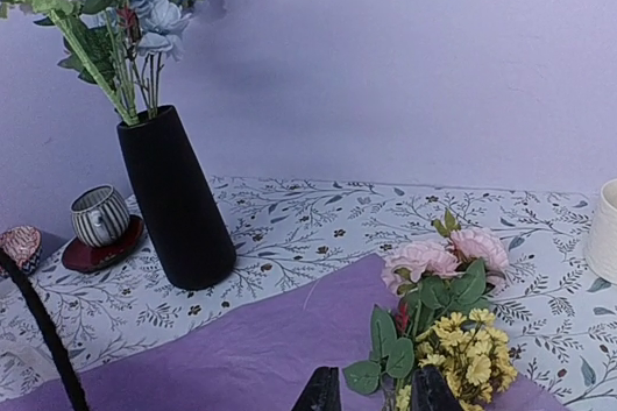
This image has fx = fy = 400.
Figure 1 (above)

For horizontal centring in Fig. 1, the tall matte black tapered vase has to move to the right.
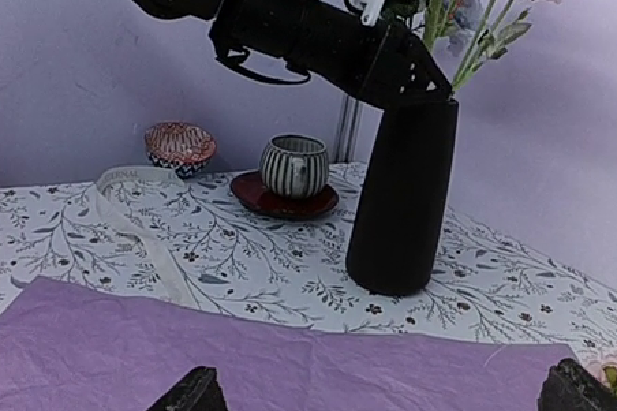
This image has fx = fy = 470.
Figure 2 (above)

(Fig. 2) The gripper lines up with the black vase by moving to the right.
